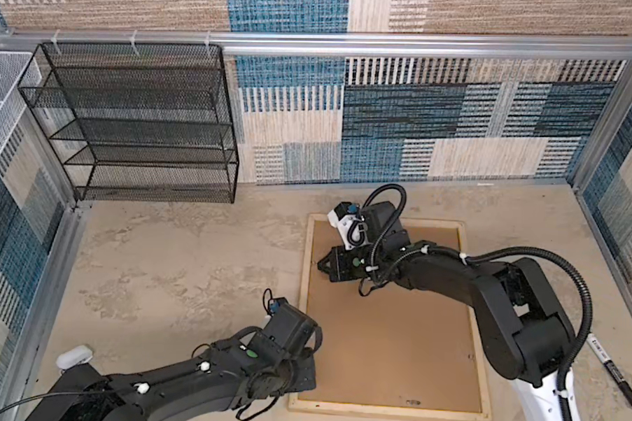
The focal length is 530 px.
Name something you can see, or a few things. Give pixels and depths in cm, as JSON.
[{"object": "black wire mesh shelf", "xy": [124, 122], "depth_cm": 112.4}]
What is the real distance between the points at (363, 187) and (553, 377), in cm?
70.1
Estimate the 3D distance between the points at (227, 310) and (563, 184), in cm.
84.1
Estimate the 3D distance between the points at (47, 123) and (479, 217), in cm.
95.5
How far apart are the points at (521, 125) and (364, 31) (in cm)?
43.0
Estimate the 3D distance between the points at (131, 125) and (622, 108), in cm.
102.7
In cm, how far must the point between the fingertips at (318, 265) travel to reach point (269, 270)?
10.5
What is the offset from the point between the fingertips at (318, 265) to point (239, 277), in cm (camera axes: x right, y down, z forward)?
-16.2, 2.6, 0.9
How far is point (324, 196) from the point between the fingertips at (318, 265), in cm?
19.9
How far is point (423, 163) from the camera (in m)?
1.24
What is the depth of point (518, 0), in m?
0.94
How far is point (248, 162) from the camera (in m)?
1.22
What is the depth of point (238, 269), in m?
1.09
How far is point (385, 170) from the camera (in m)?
1.25
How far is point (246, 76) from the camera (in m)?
1.06
